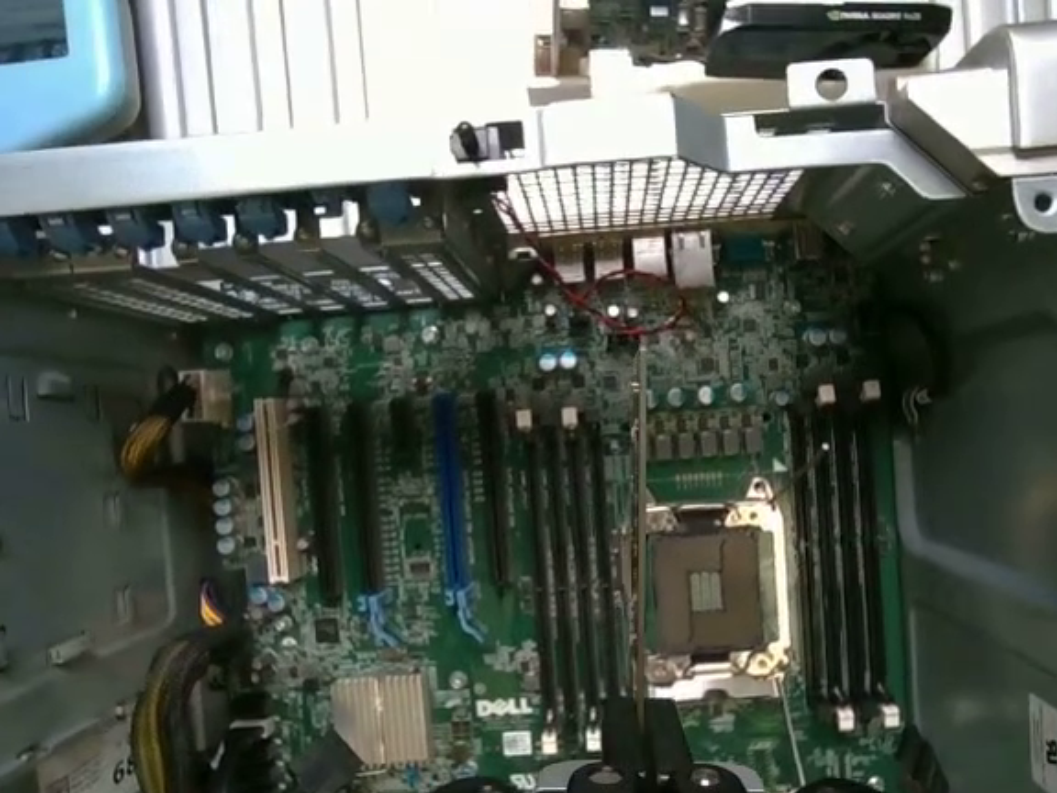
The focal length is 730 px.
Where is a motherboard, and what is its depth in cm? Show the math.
Location: (459, 623)
Endpoints: (238, 574), (893, 501)
Size in the image = sqrt((893 - 238)^2 + (574 - 501)^2) = 659 px
Actual size ≈ 31.6 cm
Depth = focal length * actual size / size in the image = 730 * 31.6 / 659 = 35.0 cm
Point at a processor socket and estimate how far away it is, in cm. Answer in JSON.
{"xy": [711, 595], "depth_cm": 34.3}
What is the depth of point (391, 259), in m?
0.252
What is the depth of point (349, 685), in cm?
34.3
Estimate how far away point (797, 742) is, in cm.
34.3
